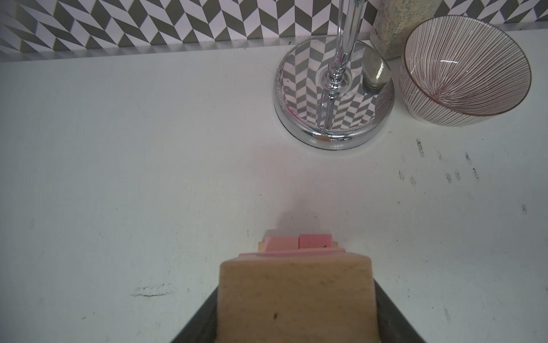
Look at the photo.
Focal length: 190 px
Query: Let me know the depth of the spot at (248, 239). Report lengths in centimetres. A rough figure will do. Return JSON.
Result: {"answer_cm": 20}
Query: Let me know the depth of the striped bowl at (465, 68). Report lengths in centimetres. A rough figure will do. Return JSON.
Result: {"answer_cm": 22}
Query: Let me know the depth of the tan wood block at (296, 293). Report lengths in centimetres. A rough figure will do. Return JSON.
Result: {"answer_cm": 7}
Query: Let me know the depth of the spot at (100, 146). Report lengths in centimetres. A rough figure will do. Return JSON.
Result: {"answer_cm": 24}
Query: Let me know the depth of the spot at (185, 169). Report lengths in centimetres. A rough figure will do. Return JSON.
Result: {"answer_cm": 22}
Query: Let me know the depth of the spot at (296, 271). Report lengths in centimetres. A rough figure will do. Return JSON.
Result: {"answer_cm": 7}
